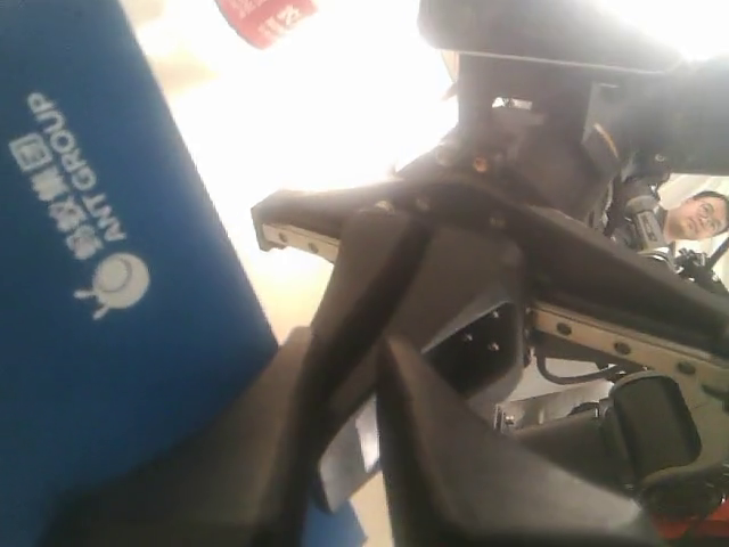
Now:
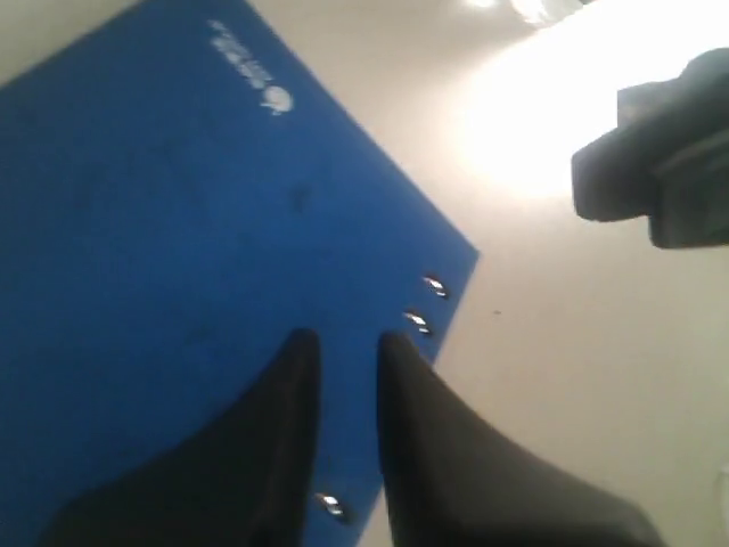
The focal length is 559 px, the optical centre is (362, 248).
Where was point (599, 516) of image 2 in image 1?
on the gripper
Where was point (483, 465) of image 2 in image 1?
on the gripper
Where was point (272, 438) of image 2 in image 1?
on the gripper
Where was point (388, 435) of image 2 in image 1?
on the gripper
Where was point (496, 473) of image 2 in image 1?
on the gripper
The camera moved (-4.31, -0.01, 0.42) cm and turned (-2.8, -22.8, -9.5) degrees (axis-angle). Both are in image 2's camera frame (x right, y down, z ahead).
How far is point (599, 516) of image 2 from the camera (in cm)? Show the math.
Same point in image 1: it moves with the camera, so can't triangulate
Depth by eye: about 5.4 cm
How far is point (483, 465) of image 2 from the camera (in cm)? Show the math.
Same point in image 1: it moves with the camera, so can't triangulate
Depth by eye: about 6.8 cm
